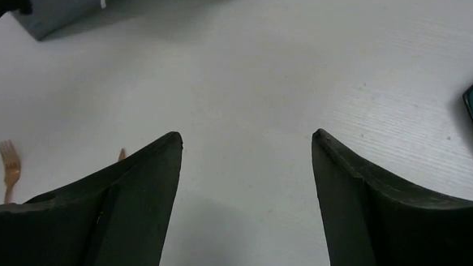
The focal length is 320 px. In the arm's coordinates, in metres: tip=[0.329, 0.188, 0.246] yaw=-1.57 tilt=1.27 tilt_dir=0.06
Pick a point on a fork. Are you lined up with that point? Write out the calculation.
Fork: at (9, 155)
Going straight down, the gripper lands at: (296, 188)
Error right in the image ≈ -0.388 m
Error up in the image ≈ 0.054 m
Image right, in the arm's axes = (cos(yaw), sin(yaw)) = (cos(-1.57), sin(-1.57)) = (0.001, -1.000)
Image up, in the arm's axes = (-sin(yaw), cos(yaw)) = (1.000, 0.001)
Move = error right × image right + error up × image up = -0.388 × (0.001, -1.000) + 0.054 × (1.000, 0.001) = (0.054, 0.388) m
Target = tip + move = (0.329, 0.188) + (0.054, 0.388) = (0.383, 0.576) m
Length of the move = √(0.054² + 0.388²) = 0.392 m
Lined up (within 0.02 m)? 0.392 ≥ 0.02, so no
